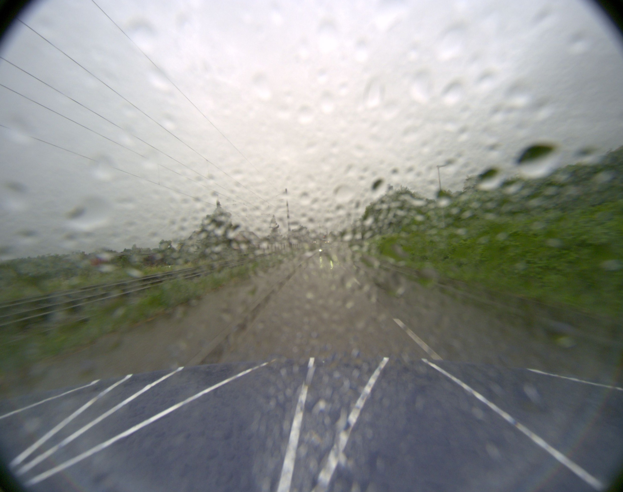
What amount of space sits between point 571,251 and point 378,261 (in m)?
13.0

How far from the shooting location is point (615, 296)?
12.3 ft

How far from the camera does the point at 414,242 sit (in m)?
15.2

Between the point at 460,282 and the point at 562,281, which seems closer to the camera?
the point at 562,281

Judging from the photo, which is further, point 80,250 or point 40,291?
point 80,250

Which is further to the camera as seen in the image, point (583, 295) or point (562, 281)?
point (562, 281)

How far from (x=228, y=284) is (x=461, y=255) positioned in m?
9.38

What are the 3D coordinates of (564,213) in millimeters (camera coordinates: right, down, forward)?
(12261, -1685, 10664)

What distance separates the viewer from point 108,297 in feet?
30.0

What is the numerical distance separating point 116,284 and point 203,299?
9539 millimetres

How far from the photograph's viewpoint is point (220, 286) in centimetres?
793

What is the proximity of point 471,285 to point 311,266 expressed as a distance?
1171 cm

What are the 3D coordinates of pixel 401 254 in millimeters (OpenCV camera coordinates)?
(6187, 386, 15235)

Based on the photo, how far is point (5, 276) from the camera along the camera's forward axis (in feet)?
71.0

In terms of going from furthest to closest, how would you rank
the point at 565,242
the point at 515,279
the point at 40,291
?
1. the point at 40,291
2. the point at 515,279
3. the point at 565,242

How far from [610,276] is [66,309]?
1479cm

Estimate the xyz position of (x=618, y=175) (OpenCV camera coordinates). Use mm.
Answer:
(12087, -2858, 8644)

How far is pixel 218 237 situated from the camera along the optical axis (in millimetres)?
30865

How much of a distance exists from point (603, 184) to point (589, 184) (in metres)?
0.42

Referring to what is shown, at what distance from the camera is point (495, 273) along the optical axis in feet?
22.0

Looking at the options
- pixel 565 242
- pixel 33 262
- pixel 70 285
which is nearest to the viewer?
pixel 565 242

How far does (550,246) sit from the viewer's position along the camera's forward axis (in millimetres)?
5268

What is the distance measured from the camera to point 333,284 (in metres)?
9.28
